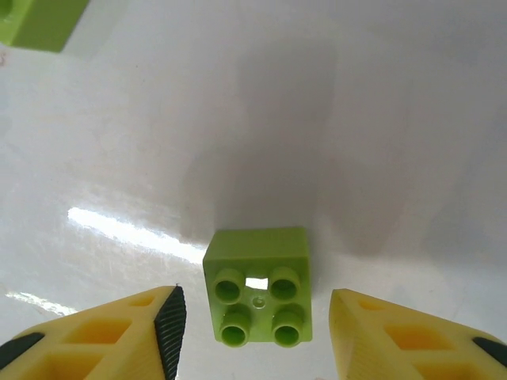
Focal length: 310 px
- Shift needed to aim at the long lime green brick at pixel x=256, y=268, excluding any forward motion in m?
- 0.000m to the left and 0.011m up
